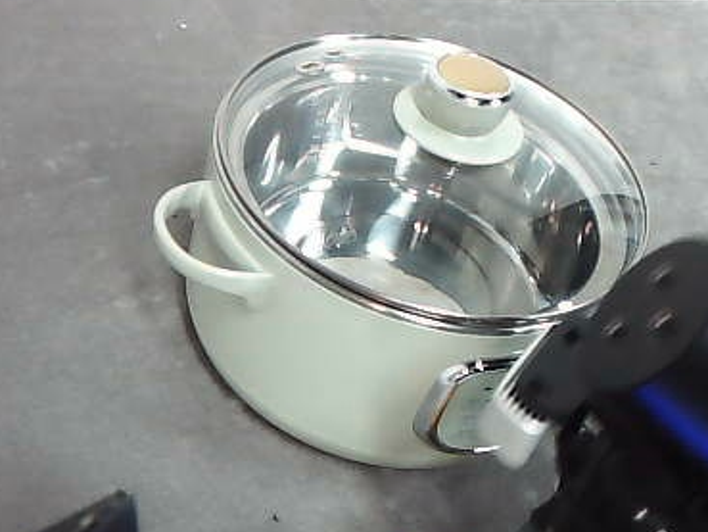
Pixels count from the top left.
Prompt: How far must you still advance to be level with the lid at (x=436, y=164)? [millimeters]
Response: about 331 millimeters

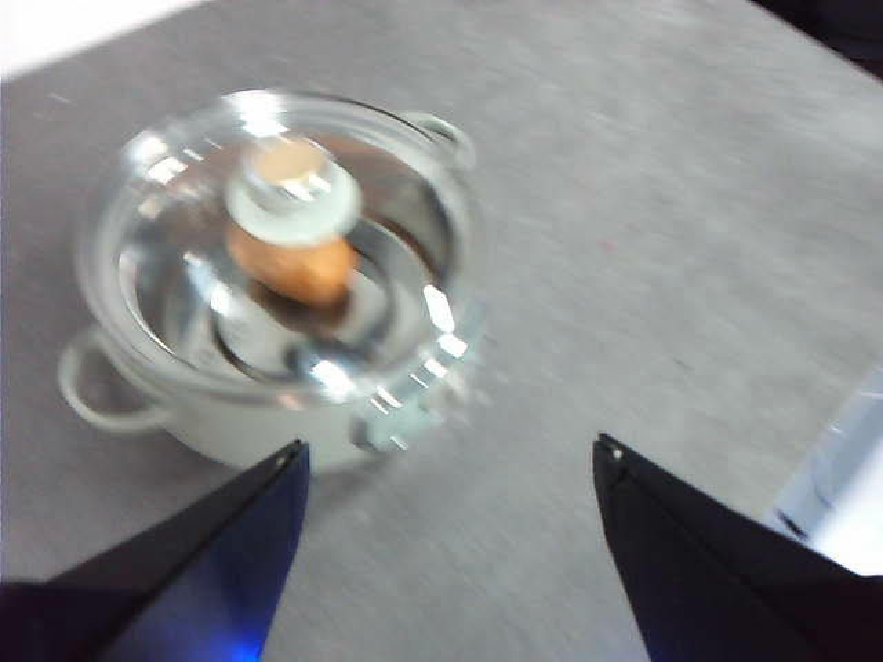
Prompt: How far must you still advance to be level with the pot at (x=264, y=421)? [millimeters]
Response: about 209 millimeters

